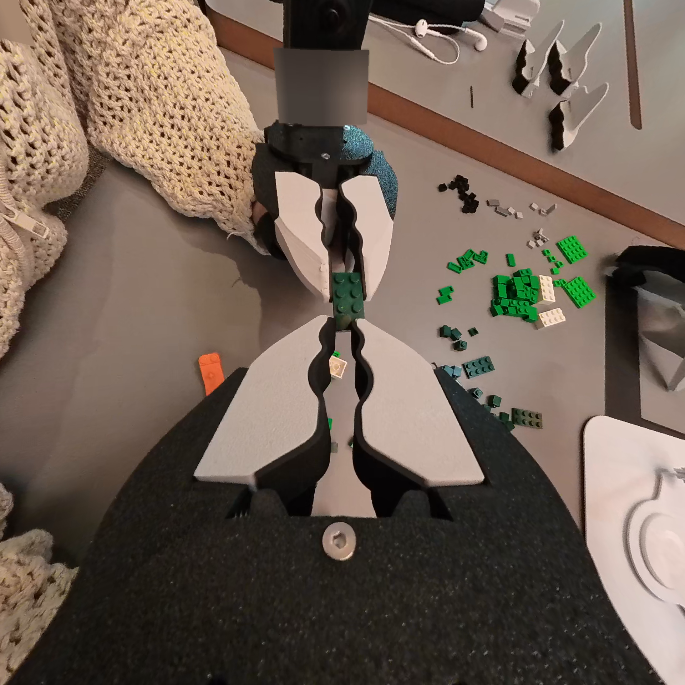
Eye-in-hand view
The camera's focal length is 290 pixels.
How much farther into the scene does the point at (683, 17) lie than the point at (622, 432)? Answer in a sentence.

Behind the point at (622, 432), at a greater camera distance, sits the point at (683, 17), by 25.9 centimeters.

If I'm looking through this camera, how far away is the point at (617, 77)? Answer in a sentence.

The camera is separated from the point at (617, 77) by 45.4 centimeters.

What's the camera depth reading for the point at (107, 14)? Use a full sentence.

The distance from the camera to the point at (107, 14) comes out to 22.3 centimeters.

Range to the point at (550, 294)? Answer in a sentence.

From where the picture was taken, the point at (550, 294) is about 33.2 centimeters away.

Tell me if the point at (56, 242) is farther away than the point at (639, 150). True or false?

False

How far apart, point to point, are the point at (550, 294) and the point at (617, 77)? Answer in a sentence.

The segment joining the point at (550, 294) and the point at (617, 77) has a length of 42.8 centimeters.

